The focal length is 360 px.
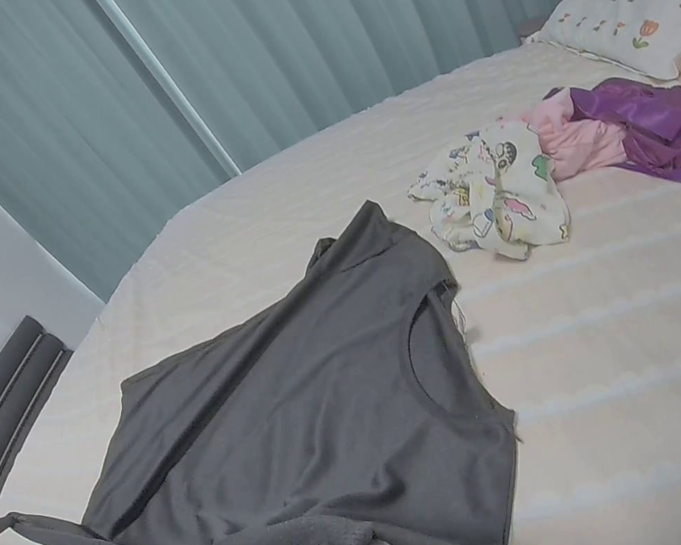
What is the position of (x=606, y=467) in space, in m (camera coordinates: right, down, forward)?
(0.190, 0.126, 0.192)

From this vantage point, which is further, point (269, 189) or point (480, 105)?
point (269, 189)

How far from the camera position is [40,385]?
1799 millimetres

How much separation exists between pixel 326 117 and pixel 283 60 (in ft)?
1.032

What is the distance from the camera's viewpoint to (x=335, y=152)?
102.9 cm

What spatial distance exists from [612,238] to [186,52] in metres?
1.767

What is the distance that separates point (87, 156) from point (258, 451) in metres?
2.129

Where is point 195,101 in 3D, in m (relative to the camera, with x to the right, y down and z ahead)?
(-0.669, -0.825, 1.618)

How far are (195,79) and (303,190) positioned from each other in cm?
110.0

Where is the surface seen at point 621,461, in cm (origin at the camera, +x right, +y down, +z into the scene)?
(20.0, 12.1, 18.9)

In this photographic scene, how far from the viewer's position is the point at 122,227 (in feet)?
6.821

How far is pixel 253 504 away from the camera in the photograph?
11.58 inches

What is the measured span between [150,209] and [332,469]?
2102 millimetres

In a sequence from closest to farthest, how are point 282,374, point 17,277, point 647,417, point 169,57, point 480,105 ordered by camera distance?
point 647,417 < point 282,374 < point 480,105 < point 169,57 < point 17,277

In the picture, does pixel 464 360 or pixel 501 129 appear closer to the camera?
pixel 464 360

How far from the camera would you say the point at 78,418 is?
653 mm

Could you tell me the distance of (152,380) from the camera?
0.559 meters

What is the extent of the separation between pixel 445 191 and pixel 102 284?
2.662 meters

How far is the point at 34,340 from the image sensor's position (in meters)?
1.899

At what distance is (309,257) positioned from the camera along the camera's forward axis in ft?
2.040

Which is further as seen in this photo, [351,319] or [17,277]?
[17,277]

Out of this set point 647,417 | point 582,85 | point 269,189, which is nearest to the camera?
point 647,417

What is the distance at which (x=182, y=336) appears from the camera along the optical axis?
648 millimetres
